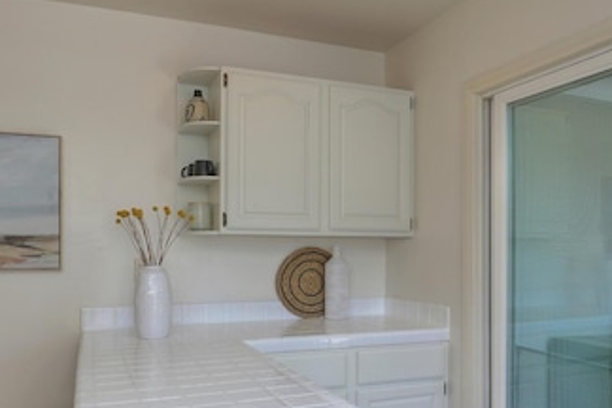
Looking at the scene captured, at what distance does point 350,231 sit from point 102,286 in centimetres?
122

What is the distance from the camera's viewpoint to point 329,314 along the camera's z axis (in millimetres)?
3016

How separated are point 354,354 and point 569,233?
3.36 feet

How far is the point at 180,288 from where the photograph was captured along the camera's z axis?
9.53 feet

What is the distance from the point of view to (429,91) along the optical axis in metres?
2.97

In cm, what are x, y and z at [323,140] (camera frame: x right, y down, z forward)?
(9, -29, 288)

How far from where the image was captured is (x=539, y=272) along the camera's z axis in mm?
2290

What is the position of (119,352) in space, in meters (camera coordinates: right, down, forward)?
(-0.69, 0.56, 2.14)

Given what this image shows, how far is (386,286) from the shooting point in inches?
129

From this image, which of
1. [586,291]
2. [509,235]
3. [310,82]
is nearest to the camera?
[586,291]

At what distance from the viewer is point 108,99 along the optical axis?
9.43ft

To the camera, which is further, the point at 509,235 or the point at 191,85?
the point at 191,85

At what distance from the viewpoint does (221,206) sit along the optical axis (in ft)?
8.79

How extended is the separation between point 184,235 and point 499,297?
1.54 metres

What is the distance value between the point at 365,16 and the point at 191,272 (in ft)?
4.98

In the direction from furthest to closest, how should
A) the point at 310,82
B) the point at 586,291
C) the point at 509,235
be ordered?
the point at 310,82 → the point at 509,235 → the point at 586,291

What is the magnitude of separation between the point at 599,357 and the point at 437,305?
888 millimetres

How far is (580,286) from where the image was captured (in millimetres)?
2081

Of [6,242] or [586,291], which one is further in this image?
[6,242]

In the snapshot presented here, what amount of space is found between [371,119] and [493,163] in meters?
0.70

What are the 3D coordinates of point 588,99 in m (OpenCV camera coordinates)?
(1.02, -0.37, 2.11)

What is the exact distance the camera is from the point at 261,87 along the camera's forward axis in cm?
279
